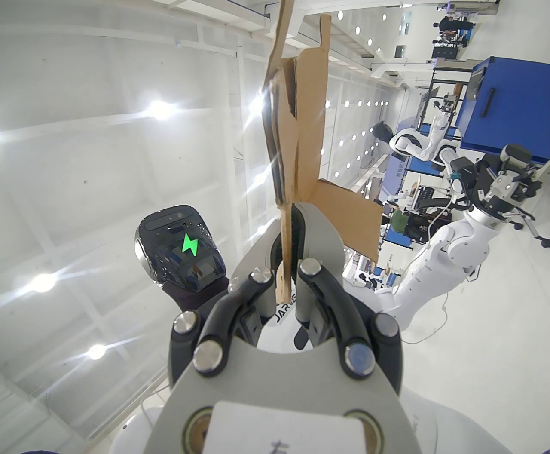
The spot at (70, 246) or the spot at (300, 249): which one is farther away from the camera?
[A] the spot at (70, 246) [B] the spot at (300, 249)
A
The spot at (102, 120) is how far from the spot at (349, 50)?
[A] 6.25 m [B] 3.90 m [C] 2.43 m [D] 10.00 m
A
Find the distance between the spot at (105, 8) and the camera.
[A] 6.16 m [B] 1.60 m [C] 3.93 m [D] 2.51 m
D
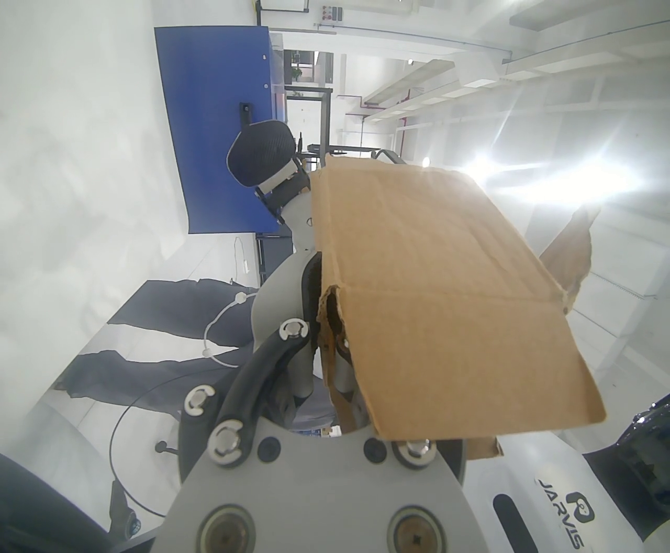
The spot at (57, 328) or the carton seen at (445, 294): which one is farther away from the camera?
[A] the carton seen at (445, 294) [B] the spot at (57, 328)
B
The spot at (149, 268) is how far from the carton seen at (445, 294)?
[A] 0.42 m [B] 0.25 m
A
Find the distance between the spot at (68, 449) and the camera.
[A] 1.10 m [B] 0.72 m [C] 0.48 m [D] 0.31 m
C
